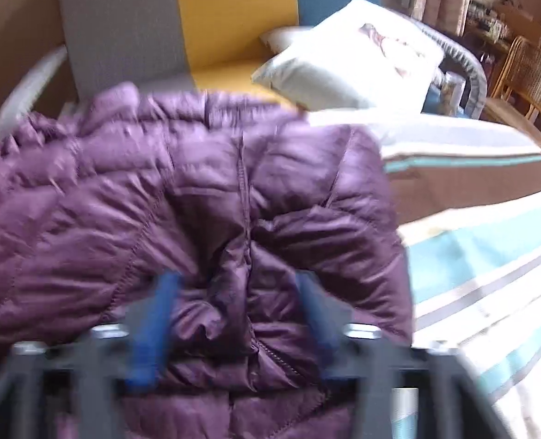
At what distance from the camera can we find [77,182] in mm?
137

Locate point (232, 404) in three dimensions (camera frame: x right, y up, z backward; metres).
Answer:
(-0.015, -0.084, -0.108)

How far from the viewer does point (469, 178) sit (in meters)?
0.234

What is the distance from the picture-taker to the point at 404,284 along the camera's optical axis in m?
0.134

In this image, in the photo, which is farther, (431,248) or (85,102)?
(85,102)

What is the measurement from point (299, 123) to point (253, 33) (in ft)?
2.510

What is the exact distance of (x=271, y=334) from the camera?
0.120 m

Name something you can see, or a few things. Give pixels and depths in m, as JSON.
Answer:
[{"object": "purple jacket", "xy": [144, 222], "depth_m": 0.129}]

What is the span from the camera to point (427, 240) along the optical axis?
7.39 inches

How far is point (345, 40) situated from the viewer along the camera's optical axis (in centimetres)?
51.1

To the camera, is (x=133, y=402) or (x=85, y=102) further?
(x=85, y=102)

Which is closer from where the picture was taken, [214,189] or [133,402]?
[133,402]

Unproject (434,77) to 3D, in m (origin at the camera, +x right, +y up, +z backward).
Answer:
(0.450, 0.363, -0.595)

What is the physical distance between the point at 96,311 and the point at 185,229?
0.197 feet

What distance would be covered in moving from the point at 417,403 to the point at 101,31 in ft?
3.148

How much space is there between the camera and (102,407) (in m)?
0.046

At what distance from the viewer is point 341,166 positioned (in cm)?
15.8

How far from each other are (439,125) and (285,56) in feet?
1.167
